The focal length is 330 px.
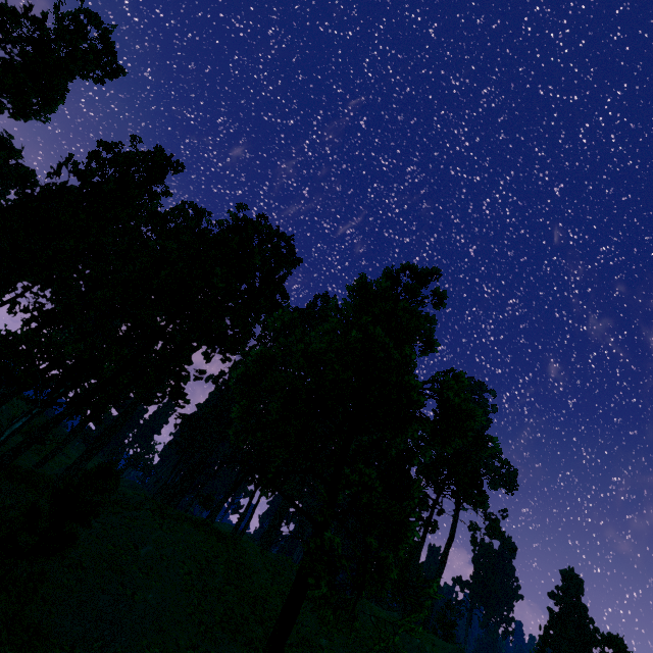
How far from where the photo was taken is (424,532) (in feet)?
140

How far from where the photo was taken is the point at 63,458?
60062 mm

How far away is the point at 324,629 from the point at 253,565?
2513cm

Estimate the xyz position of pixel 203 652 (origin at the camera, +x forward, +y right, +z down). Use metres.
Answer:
(17.89, -6.74, 17.86)

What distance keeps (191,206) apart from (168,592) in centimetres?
4360

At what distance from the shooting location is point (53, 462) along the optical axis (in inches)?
2076

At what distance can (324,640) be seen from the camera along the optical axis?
24.8m

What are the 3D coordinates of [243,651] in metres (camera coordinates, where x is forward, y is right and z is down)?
(18.91, -4.82, 18.82)

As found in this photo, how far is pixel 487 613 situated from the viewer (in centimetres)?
7988

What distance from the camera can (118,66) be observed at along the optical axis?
34000mm

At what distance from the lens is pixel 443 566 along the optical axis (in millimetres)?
62656

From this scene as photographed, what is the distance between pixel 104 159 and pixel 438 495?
55.8 m

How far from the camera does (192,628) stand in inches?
743

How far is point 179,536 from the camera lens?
23.7 meters

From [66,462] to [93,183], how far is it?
177 feet

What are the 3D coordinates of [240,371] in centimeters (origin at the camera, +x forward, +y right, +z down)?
(1156, -305, 161)
